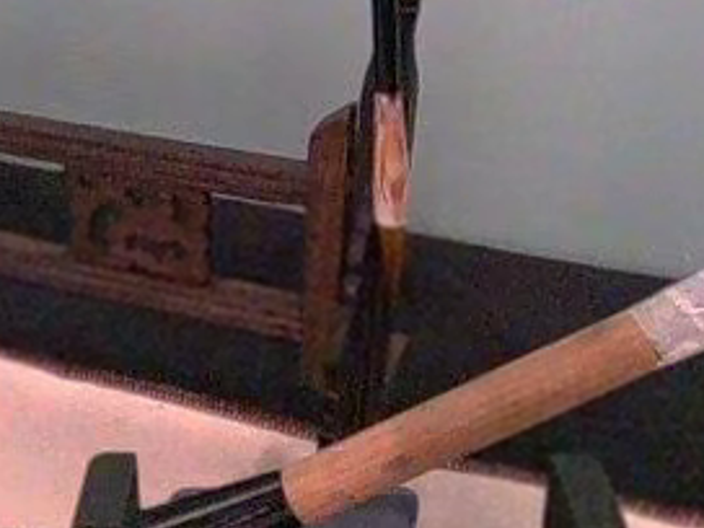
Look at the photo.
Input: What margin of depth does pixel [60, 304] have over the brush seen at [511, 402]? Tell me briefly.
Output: Around 7.8 inches, I think.
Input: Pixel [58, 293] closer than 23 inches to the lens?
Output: yes
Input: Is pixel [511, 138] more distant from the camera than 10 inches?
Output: yes
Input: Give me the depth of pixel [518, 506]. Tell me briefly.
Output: Roughly 13.0 inches from the viewpoint.
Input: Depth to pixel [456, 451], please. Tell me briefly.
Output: 8.5 inches or so.
